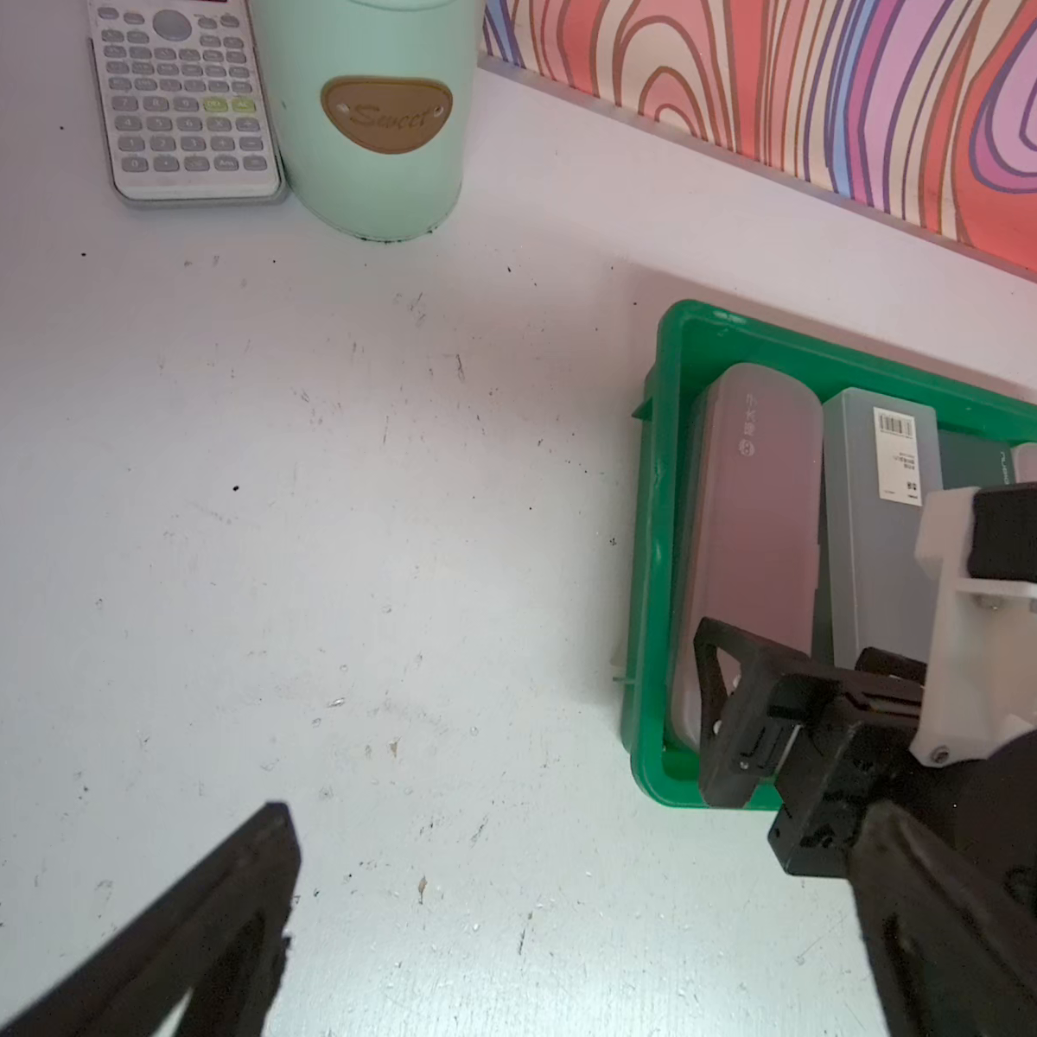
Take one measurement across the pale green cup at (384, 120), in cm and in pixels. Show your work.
Physical span: about 9.7 cm
Edge pixels: (271, 120), (466, 120)
Span in the image = 466 - 271 = 195 px
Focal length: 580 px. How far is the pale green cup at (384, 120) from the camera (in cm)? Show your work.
Depth = focal length * physical span / span in the image = 580 * 9.7 / 195 = 28.9 cm
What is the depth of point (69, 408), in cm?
27.8
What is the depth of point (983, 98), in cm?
42.3
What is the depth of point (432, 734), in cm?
29.4
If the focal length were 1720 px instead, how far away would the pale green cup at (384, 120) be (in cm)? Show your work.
Depth = focal length * physical span / span in the image = 1720 * 9.7 / 195 = 85.6 cm
